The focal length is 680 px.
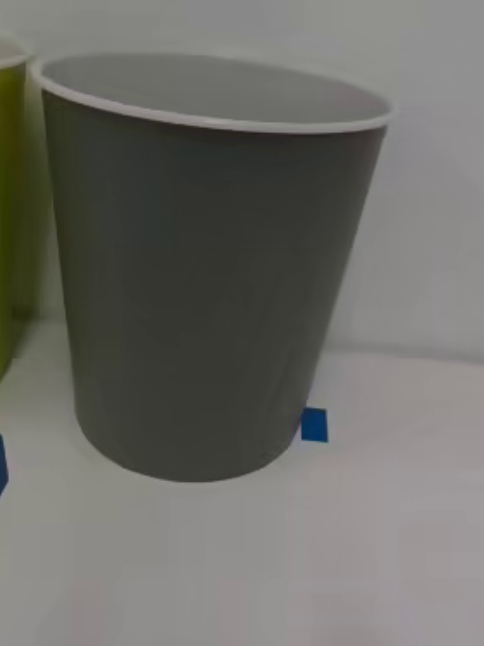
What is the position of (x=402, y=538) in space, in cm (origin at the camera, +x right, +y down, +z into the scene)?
(9.3, 12.4, 40.4)

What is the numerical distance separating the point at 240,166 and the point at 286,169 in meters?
0.02

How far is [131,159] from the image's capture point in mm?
307

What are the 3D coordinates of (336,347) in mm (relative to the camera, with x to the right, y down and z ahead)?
(81, 20, 585)

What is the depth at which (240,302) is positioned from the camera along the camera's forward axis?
1.161 ft

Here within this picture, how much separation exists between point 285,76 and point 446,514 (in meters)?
0.30

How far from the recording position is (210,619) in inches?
13.55

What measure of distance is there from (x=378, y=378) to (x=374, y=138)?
25.7 cm

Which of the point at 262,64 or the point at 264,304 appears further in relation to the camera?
the point at 262,64

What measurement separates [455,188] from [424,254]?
5.9 cm

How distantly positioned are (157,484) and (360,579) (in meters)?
0.13

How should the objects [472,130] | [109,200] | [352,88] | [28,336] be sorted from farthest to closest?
[28,336], [472,130], [352,88], [109,200]

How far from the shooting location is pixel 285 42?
1.508 feet

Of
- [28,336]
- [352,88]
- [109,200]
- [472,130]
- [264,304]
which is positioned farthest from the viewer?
[28,336]

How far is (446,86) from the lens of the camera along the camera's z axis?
471 mm

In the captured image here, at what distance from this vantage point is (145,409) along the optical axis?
397 millimetres

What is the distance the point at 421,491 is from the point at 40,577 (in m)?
0.23

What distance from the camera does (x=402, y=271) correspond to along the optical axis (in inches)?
21.62

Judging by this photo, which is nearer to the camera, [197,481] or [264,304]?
[264,304]

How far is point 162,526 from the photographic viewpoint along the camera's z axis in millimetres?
392

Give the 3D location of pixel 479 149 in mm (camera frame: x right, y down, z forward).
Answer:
(179, -131, 495)

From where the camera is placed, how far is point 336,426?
0.49m

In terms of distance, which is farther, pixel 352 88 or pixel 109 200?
pixel 352 88
